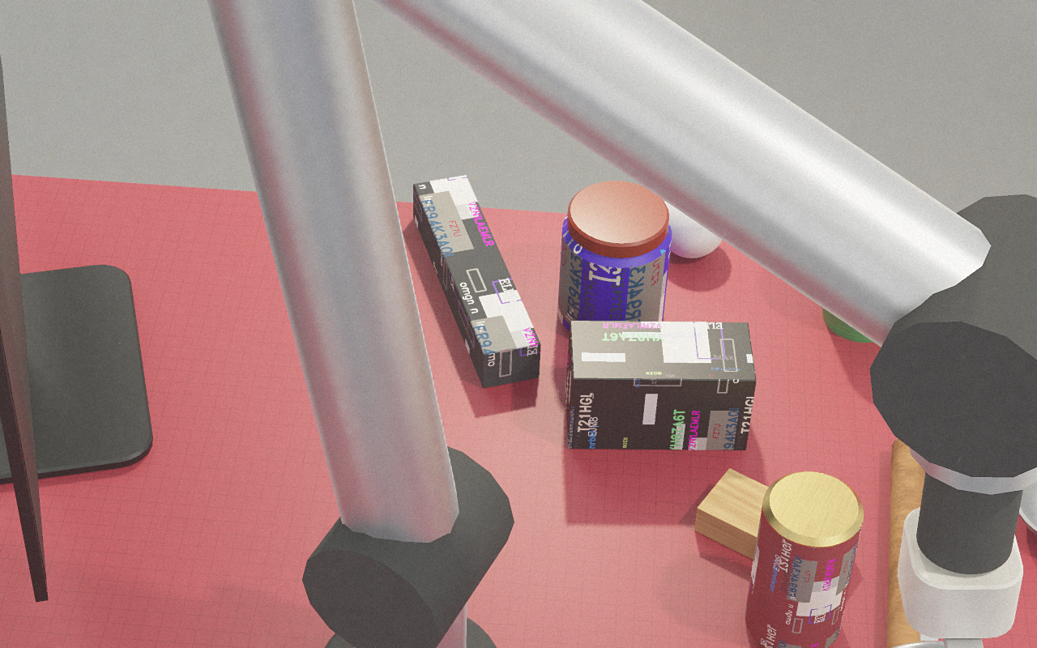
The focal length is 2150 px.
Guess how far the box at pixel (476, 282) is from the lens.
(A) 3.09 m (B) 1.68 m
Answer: (B)
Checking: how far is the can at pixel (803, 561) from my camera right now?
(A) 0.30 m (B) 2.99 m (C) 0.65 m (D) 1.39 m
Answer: (D)
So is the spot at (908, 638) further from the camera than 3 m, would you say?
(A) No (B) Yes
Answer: (A)
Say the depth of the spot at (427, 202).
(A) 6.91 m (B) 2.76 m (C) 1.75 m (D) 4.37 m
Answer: (C)
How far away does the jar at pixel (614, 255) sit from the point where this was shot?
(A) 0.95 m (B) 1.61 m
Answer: (B)
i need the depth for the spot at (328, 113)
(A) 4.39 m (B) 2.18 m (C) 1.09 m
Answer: (C)
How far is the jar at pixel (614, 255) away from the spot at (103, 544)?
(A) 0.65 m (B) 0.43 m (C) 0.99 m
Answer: (B)
